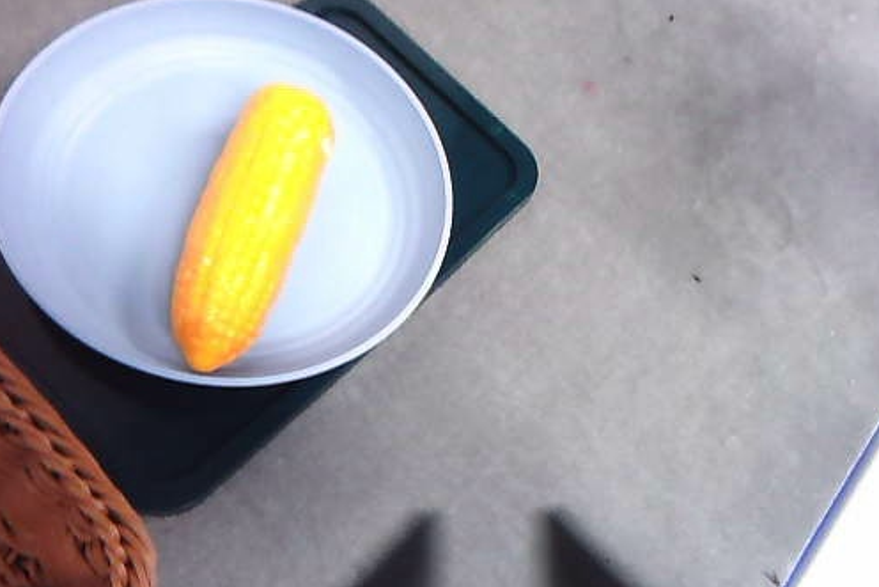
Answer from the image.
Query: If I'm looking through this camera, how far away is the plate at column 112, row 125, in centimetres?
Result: Roughly 39.2 cm
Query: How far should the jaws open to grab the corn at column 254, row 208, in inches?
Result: Roughly 1.8 in
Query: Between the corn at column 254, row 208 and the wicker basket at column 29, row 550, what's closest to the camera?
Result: The wicker basket
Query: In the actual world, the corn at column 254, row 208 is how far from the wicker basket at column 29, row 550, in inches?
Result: Roughly 6.4 in
